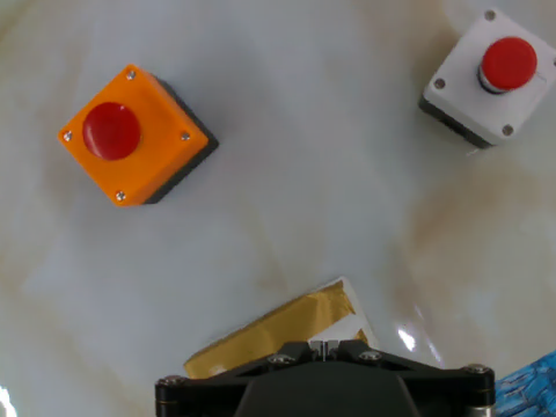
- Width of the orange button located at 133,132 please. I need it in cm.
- Approx. 3.9 centimeters.
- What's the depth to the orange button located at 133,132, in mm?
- Approx. 363 millimeters.
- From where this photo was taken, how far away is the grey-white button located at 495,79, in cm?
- Approx. 34.2 centimeters.
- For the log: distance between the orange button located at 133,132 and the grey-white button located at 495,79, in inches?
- Approx. 9.7 inches.
